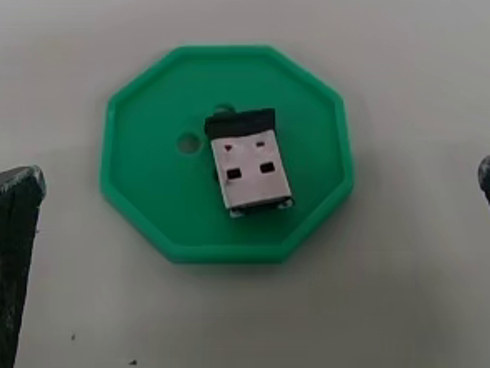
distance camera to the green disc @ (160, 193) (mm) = 121
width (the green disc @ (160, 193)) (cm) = 5
